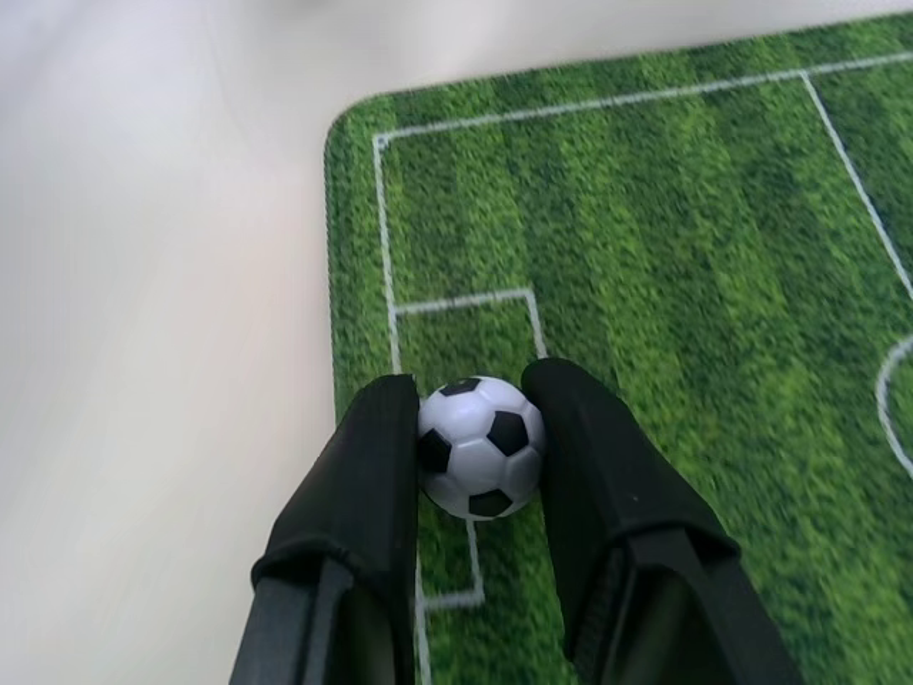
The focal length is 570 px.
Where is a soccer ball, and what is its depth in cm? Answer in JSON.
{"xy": [482, 444], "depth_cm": 8.1}
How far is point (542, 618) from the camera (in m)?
0.099
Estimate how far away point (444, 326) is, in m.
0.122
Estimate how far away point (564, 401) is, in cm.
8.3
